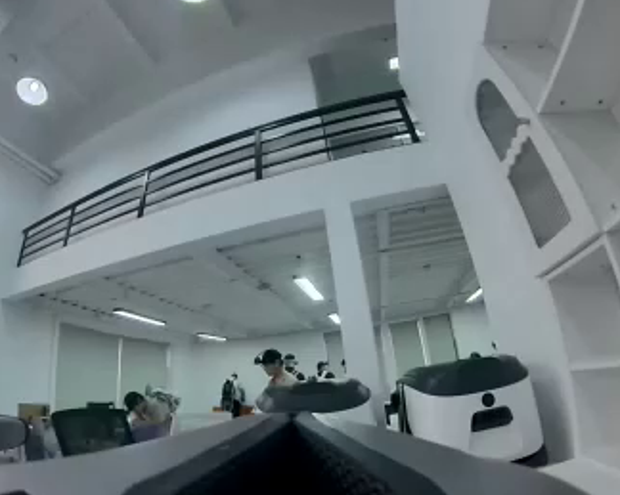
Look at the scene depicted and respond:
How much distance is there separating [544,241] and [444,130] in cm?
155.0

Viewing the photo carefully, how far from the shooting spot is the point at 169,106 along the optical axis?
12.743 feet

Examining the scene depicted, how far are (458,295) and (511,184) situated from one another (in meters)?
5.812

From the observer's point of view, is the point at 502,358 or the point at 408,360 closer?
the point at 502,358

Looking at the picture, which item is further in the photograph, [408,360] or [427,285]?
[408,360]

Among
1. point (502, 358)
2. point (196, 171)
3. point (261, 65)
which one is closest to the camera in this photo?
point (502, 358)

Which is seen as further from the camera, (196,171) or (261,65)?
(261,65)

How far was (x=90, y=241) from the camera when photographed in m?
2.933

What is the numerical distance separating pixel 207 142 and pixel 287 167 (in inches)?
50.59

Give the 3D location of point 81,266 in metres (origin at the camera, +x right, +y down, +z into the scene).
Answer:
(-2.677, 0.187, 2.829)

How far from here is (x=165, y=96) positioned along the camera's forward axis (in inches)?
151.24

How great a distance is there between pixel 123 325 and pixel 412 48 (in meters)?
6.902

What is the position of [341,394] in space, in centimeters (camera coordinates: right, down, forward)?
(13.2, 59.6, 107.8)

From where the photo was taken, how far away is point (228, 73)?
382.0 cm

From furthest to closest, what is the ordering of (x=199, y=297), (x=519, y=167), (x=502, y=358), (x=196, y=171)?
(x=199, y=297)
(x=196, y=171)
(x=502, y=358)
(x=519, y=167)

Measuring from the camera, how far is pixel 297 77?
11.598ft

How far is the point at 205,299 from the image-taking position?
473.3 cm

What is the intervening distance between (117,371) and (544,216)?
7.286m

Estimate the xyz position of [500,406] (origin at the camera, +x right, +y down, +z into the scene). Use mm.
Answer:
(719, 581, 878)

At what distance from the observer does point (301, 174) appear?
2.499m

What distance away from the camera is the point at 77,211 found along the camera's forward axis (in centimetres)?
349.8

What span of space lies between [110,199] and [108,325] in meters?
3.354

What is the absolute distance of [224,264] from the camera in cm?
341.8
